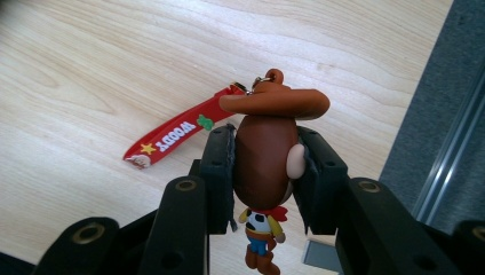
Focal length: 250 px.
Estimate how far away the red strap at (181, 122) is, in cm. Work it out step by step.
Actual size ≈ 1.8 cm
Edges: (177, 115), (189, 135)
Size in the image = √((189 - 177)² + (135 - 115)²) = 23 px
Depth = focal length · actual size / size in the image = 250 · 1.8 / 23 = 19.6 cm
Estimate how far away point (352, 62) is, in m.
0.216
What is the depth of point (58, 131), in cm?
19.5
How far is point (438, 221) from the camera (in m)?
0.931
